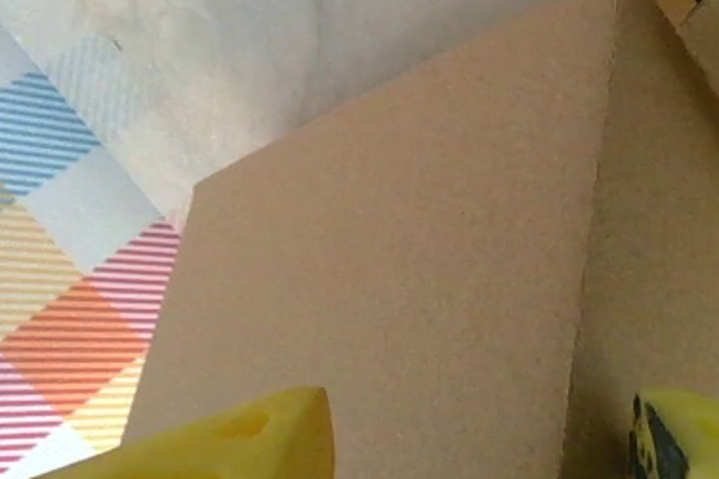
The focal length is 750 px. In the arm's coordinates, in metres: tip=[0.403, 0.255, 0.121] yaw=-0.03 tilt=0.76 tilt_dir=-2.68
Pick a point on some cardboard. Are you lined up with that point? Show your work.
Cardboard: pixel (542, 228)
Going straight down, the gripper lands at: (588, 297)
Offset right in the image ~ -0.013 m
Offset up in the image ~ -0.001 m
Image right, in the arm's axes = (cos(yaw), sin(yaw)) = (cos(-0.03), sin(-0.03)) = (1.000, -0.030)
Image up, in the arm's axes = (-sin(yaw), cos(yaw)) = (0.030, 1.000)
Move = offset right * image right + offset up * image up = -0.013 * (1.000, -0.030) + (-0.001) * (0.030, 1.000) = (-0.013, -0.001) m
Goal = tip + move = (0.403, 0.255) + (-0.013, -0.001) = (0.390, 0.254) m
Distance to move = sqrt((-0.013)**2 + (-0.001)**2) = 0.013 m
Lined up (within 0.02 m)? 0.013 < 0.02, so yes
